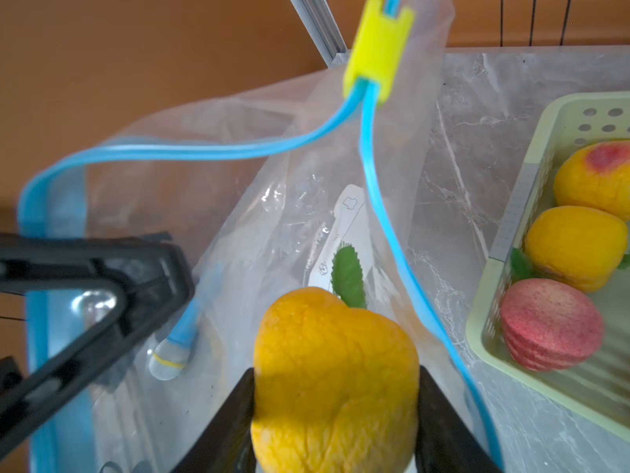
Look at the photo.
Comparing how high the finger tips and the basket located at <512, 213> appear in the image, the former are lower.
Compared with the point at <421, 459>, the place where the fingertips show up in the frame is higher.
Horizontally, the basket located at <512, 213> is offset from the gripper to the right.
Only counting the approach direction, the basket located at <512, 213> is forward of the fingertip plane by 5.0 in.
